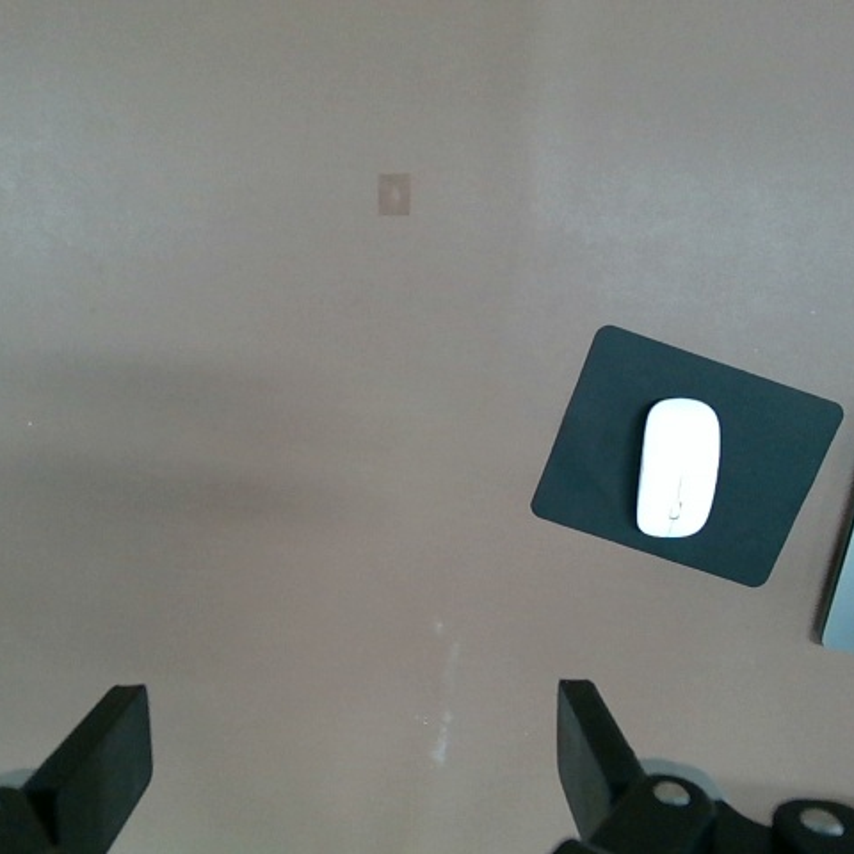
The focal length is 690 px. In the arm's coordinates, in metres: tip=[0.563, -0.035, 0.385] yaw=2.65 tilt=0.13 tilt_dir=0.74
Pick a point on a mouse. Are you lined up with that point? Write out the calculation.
Mouse: at (682, 427)
Where the gripper would land: (409, 408)
Offset right in the image ≈ 0.208 m
Offset up in the image ≈ -0.015 m
Image right, in the arm's axes = (cos(yaw), sin(yaw)) = (cos(2.65), sin(2.65)) = (-0.882, 0.472)
Image up, in the arm's axes = (-sin(yaw), cos(yaw)) = (-0.472, -0.882)
Move = offset right * image right + offset up * image up = 0.208 * (-0.882, 0.472) + (-0.015) * (-0.472, -0.882) = (-0.176, 0.111) m
New position = tip + move = (0.563, -0.035) + (-0.176, 0.111) = (0.387, 0.076) m
Length of the move = sqrt((-0.176)^2 + 0.111^2) = 0.208 m
Lined up (within 0.02 m)? 0.208 >= 0.02, so no
